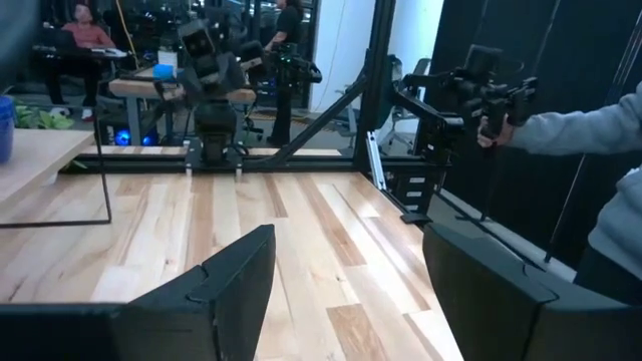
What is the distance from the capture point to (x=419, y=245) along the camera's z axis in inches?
21.76

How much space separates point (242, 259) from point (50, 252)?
0.502 meters

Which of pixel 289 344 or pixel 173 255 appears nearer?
pixel 289 344

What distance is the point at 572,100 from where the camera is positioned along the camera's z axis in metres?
1.936

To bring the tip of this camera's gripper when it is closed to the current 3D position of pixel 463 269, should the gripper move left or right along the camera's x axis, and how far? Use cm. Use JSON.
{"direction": "right", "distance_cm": 2.6}

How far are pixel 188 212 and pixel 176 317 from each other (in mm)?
566

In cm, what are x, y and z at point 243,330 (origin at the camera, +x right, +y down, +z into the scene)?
(-1.9, 3.4, 7.6)

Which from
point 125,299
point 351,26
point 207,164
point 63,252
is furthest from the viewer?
point 351,26

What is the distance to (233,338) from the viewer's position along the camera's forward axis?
7.0 cm

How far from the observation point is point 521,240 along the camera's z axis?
231.8 centimetres

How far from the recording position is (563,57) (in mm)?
1952

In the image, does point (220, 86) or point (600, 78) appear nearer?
point (220, 86)

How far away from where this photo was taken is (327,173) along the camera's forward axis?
2.686 ft

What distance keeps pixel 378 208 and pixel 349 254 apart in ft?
0.624

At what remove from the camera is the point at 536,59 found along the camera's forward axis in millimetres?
2104

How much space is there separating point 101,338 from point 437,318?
0.427m

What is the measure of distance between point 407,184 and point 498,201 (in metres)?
1.956

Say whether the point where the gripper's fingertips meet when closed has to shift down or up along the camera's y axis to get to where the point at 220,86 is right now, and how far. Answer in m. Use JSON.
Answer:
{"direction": "up", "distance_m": 0.176}

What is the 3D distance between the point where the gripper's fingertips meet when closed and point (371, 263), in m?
0.400

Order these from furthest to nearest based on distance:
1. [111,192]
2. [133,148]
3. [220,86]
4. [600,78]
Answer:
[600,78] → [133,148] → [111,192] → [220,86]

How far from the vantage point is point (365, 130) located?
81.3 centimetres

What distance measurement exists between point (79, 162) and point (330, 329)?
0.632 meters

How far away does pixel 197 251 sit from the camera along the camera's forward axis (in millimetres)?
472

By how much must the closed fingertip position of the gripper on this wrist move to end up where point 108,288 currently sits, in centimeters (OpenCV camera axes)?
(-26.7, 10.6, 27.6)

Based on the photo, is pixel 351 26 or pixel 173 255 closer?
pixel 173 255

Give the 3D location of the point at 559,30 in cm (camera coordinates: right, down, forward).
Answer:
(144.0, -93.7, 196.0)

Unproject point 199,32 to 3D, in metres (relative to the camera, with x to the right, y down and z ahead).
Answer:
(-0.197, -0.240, 0.511)
